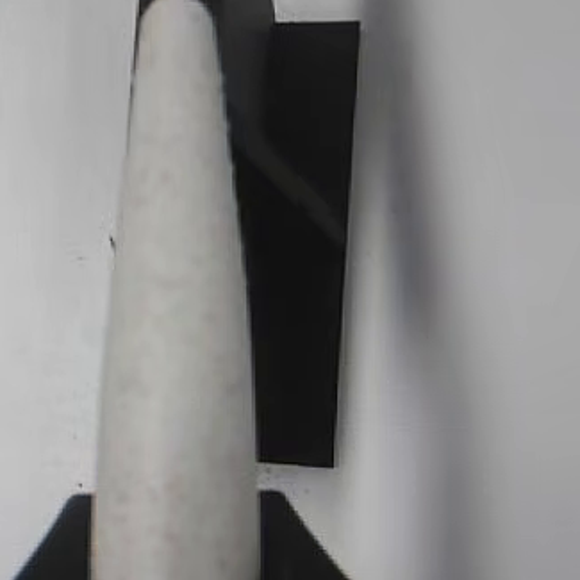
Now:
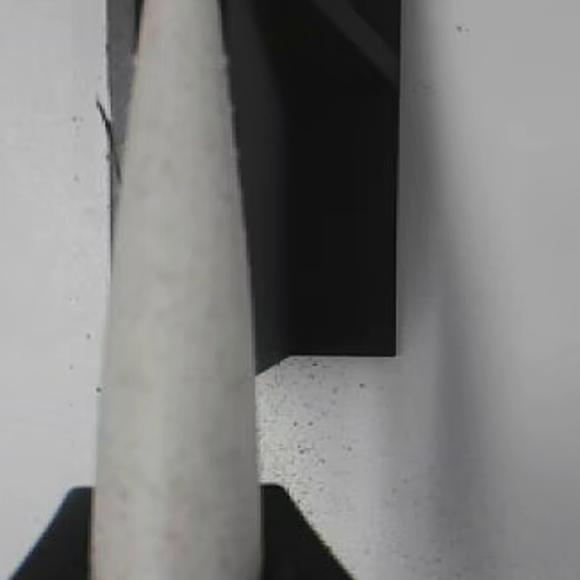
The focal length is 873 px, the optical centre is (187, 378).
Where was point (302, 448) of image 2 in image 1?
hidden
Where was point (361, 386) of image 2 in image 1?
[305, 493]
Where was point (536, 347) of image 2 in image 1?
[450, 468]
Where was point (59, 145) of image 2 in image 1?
[64, 274]
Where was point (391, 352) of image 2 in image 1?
[330, 464]
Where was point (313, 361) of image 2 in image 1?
[265, 469]
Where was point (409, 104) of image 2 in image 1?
[353, 265]
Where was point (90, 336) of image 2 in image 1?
[75, 435]
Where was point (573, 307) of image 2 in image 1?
[481, 438]
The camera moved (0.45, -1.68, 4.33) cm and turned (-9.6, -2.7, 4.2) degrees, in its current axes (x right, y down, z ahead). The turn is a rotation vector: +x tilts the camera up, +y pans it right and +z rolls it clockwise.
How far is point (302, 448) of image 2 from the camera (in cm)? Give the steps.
Same point in image 1: hidden, so can't triangulate
Depth by eye ≈ 26.3 cm
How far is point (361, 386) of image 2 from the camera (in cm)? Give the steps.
Same point in image 1: (305, 493)
Lens distortion: small
Without the rotation = (305, 493) rotated by (9.6, 2.7, -4.2) degrees = (349, 336)
Parallax in y = 336 - 386 = -50 px
Pixels from centre = 336 - 378 = -42 px
Depth = (focal length * move down - pixels from centre * move ahead) / parallax = (873 * (-1.68) - (-42) * 4.33) / (-50) = (-1466.64 - (-181.86)) / (-50) = -1284.78 / (-50) = 25.7 cm
